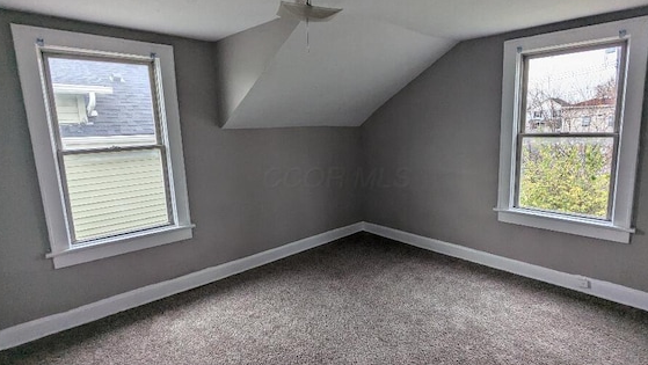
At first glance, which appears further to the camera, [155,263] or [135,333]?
[155,263]

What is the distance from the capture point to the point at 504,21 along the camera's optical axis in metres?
2.54

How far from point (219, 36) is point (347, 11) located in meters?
1.19

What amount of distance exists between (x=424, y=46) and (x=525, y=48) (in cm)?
83

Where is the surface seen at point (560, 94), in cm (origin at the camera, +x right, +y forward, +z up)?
(195, 271, 73)

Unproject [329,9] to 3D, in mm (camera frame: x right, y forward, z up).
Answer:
(35, 1857, 951)

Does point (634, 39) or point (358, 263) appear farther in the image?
point (358, 263)

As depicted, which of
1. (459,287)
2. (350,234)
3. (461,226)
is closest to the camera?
(459,287)

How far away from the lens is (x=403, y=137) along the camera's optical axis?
3881 mm

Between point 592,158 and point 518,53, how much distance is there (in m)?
1.04

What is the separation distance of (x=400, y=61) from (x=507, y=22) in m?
0.93

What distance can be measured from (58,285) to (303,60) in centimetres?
242

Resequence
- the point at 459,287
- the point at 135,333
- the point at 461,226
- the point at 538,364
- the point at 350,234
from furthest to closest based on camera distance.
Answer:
the point at 350,234
the point at 461,226
the point at 459,287
the point at 135,333
the point at 538,364

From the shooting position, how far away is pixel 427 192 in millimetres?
3763

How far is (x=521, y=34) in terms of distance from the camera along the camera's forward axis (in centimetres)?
279

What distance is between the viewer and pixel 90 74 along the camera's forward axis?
2.56 m

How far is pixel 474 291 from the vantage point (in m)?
2.84

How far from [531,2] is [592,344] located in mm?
2215

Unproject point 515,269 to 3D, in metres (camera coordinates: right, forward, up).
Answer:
(1.79, 3.12, -0.81)

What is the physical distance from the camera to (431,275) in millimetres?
3170

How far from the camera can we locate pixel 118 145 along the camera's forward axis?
272 centimetres

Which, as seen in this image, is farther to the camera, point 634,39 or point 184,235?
point 184,235

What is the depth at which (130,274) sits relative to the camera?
281cm
